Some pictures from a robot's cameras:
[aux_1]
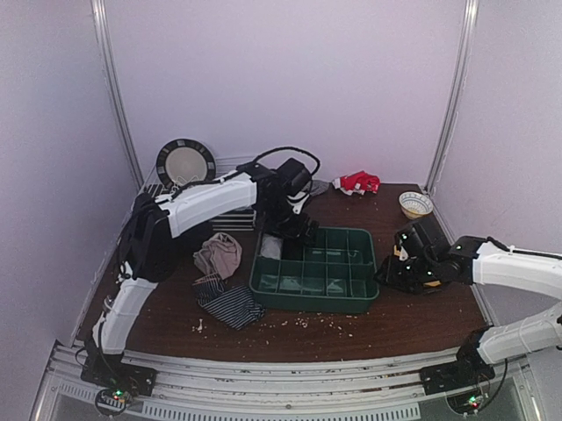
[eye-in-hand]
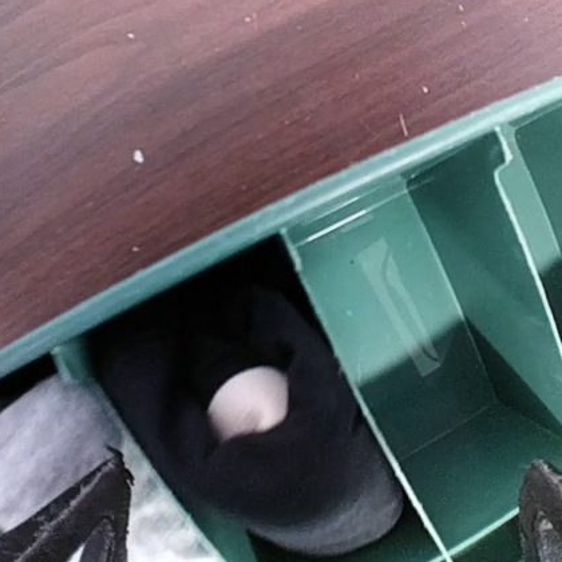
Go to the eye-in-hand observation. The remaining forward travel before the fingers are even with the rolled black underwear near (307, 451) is 0.014 m.
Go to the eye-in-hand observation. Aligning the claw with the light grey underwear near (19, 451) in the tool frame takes 0.078 m to the left and 0.004 m up.
